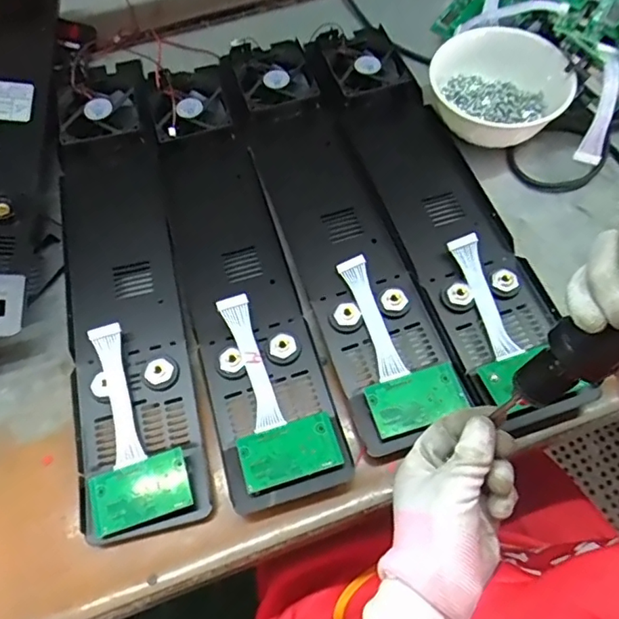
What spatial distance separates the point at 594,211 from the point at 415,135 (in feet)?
0.65

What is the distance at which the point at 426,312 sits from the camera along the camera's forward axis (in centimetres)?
47.4

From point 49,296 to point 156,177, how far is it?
0.16 meters

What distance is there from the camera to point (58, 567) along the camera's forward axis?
407 mm

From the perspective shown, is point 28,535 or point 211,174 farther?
point 211,174

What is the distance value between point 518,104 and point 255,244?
0.33 m

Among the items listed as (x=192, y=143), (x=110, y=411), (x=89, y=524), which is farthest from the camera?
(x=192, y=143)

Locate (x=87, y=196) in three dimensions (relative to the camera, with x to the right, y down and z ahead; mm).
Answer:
(-218, -112, 529)

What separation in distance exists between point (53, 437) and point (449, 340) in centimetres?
34.5

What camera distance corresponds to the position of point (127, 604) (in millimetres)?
393

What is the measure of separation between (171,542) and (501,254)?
0.38 metres

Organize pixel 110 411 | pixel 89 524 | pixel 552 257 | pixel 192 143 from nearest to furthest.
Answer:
pixel 89 524 < pixel 110 411 < pixel 552 257 < pixel 192 143

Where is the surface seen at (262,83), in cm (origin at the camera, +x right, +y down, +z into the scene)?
(-5.3, -25.3, 60.3)

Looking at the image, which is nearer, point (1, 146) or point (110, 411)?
point (110, 411)

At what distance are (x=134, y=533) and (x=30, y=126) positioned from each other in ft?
1.36

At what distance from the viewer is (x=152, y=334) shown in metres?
0.48

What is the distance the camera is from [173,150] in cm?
56.2

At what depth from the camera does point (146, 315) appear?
48.4 cm

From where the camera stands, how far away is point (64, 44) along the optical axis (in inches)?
25.08

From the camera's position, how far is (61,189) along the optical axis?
0.53 m

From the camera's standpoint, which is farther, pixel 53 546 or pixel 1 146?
pixel 1 146

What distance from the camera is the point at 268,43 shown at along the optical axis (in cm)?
67.7

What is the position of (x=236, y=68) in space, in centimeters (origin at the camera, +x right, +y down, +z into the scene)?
(-8.4, -27.6, 61.5)
